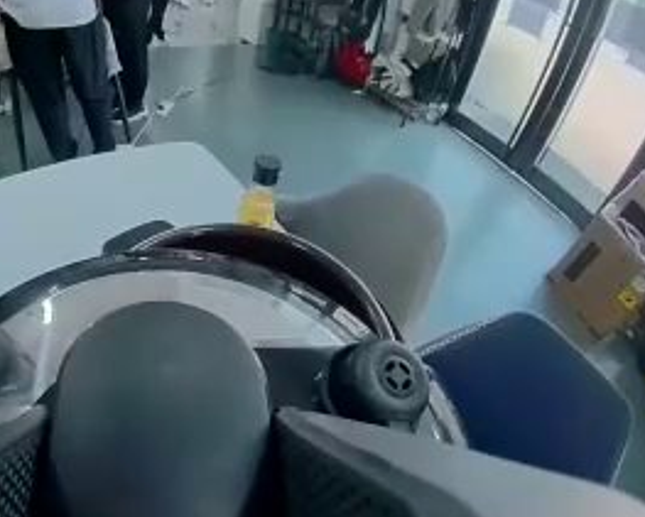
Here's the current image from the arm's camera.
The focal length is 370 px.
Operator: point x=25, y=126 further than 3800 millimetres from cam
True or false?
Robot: false
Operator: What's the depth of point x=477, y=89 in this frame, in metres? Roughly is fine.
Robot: The depth is 3.84 metres.
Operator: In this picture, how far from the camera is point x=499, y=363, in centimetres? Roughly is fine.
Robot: Point x=499, y=363 sits about 70 centimetres away.
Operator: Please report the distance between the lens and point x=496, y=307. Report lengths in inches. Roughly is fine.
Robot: 92 inches from the camera.
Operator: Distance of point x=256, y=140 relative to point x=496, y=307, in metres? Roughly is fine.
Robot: approx 2.04 metres
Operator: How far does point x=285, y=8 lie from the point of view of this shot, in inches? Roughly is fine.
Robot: Close to 174 inches.
